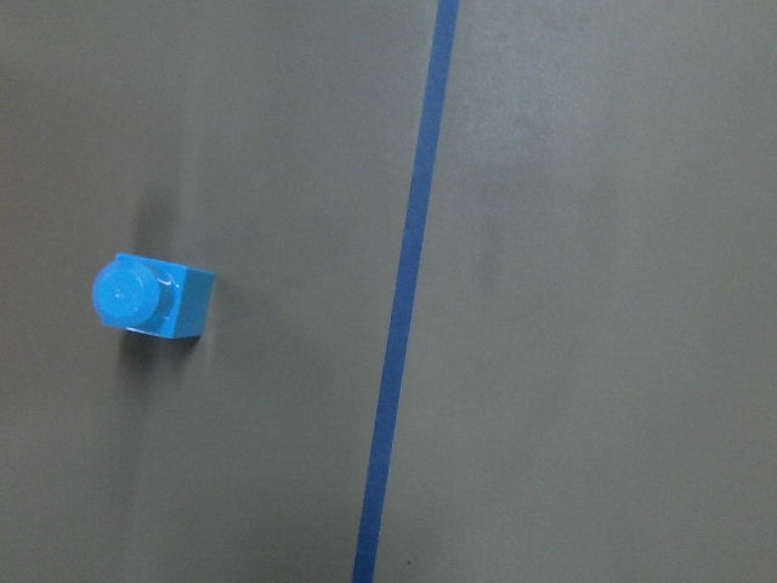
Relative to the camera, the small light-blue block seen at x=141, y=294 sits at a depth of 22 centimeters.
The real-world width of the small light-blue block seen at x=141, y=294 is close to 3 centimeters.
